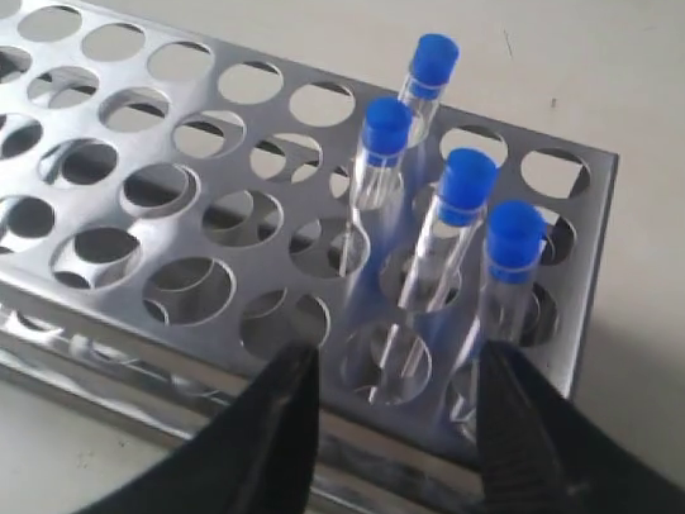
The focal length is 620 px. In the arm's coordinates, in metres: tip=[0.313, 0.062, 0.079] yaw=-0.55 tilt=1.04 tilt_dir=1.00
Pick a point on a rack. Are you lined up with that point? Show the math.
Rack: pixel (151, 157)
Spot straight below the gripper: (394, 427)
Gap right in the image ≈ -0.070 m
Gap up in the image ≈ 0.074 m
Image right, in the arm's axes = (cos(yaw), sin(yaw)) = (cos(-0.55), sin(-0.55)) = (0.853, -0.523)
Image up, in the arm's axes = (-sin(yaw), cos(yaw)) = (0.523, 0.853)
Move = gap right · image right + gap up · image up = -0.070 · (0.853, -0.523) + 0.074 · (0.523, 0.853) = (-0.021, 0.100) m
Target = tip + move = (0.313, 0.062) + (-0.021, 0.100) = (0.292, 0.162) m
Distance to move = √((-0.021)² + 0.100²) = 0.102 m
Lined up (within 0.02 m)? 0.102 ≥ 0.02, so no
